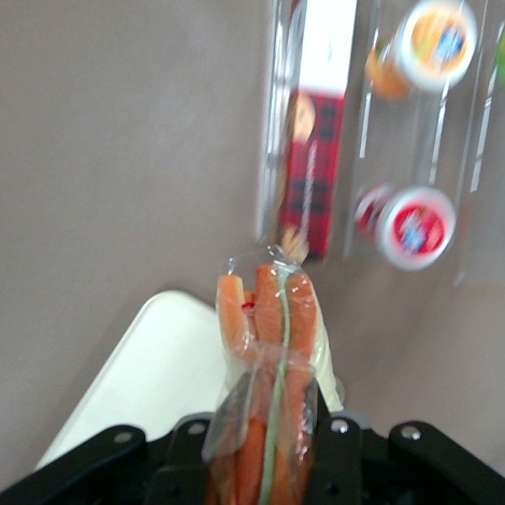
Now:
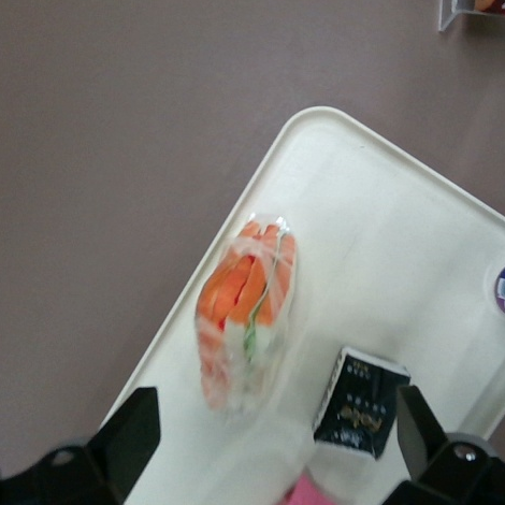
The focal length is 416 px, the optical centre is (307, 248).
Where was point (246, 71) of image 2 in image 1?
[117, 261]
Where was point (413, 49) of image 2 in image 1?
[238, 247]
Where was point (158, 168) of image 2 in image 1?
[54, 326]
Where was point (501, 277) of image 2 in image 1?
hidden
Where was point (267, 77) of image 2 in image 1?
[133, 265]
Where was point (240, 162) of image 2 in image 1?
[115, 322]
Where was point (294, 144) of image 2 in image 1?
[154, 311]
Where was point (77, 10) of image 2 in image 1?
out of view
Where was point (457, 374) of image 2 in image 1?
hidden
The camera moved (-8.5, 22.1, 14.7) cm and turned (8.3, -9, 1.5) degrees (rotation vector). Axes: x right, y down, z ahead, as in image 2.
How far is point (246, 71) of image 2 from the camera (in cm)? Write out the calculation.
Same point in image 1: (117, 261)
Lens distortion: small
Without the rotation = (117, 261) rotated by (-8.3, 9, -1.5) degrees = (190, 324)
Shift in y = 324 - 71 = 253 px
Pixels from centre = 324 - 248 = 76 px
Depth = (focal length * move down - pixels from centre * move ahead) / shift = (416 * 22.1 - 76 * 14.7) / 253 = (9193.6 - 1117.2) / 253 = 8076.4 / 253 = 31.9 cm
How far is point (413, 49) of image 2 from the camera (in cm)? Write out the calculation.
Same point in image 1: (238, 247)
Lens distortion: small
Without the rotation = (238, 247) rotated by (-8.3, 9, -1.5) degrees = (304, 308)
Shift in y = 308 - 49 = 259 px
Pixels from centre = 308 - 248 = 60 px
Depth = (focal length * move down - pixels from centre * move ahead) / shift = (416 * 22.1 - 60 * 14.7) / 259 = (9193.6 - 882) / 259 = 8311.6 / 259 = 32.1 cm
